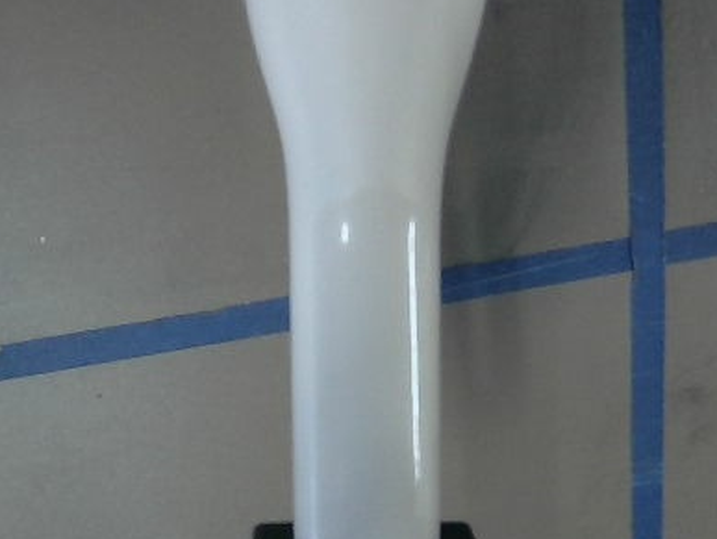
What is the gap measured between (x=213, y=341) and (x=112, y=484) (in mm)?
52

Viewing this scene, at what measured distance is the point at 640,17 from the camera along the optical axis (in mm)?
216

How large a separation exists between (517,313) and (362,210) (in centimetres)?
12.8

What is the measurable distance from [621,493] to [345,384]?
0.561ft

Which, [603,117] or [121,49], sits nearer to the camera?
[121,49]

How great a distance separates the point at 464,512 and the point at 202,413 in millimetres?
85

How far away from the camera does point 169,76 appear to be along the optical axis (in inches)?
7.92

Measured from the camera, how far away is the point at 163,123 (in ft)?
0.672

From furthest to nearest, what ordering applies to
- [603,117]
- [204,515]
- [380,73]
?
[204,515] → [603,117] → [380,73]

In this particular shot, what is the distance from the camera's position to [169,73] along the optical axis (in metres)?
0.201

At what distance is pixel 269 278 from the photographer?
0.223m

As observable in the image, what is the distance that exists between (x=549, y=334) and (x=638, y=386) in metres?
0.034

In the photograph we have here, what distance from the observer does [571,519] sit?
0.267 metres

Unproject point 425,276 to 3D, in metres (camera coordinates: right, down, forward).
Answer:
(0.010, 0.001, 0.126)

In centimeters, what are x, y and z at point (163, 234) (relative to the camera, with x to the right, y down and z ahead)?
(-4.9, -0.9, 21.4)

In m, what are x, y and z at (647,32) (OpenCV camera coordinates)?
(0.072, -0.059, 0.218)

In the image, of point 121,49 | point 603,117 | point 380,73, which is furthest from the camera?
point 603,117

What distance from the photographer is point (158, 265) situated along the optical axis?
8.54 inches

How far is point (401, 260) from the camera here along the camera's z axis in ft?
0.403

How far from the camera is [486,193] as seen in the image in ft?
0.739

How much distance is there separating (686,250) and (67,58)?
17.0cm

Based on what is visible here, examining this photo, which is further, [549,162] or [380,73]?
[549,162]

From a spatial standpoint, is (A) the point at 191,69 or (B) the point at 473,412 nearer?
(A) the point at 191,69
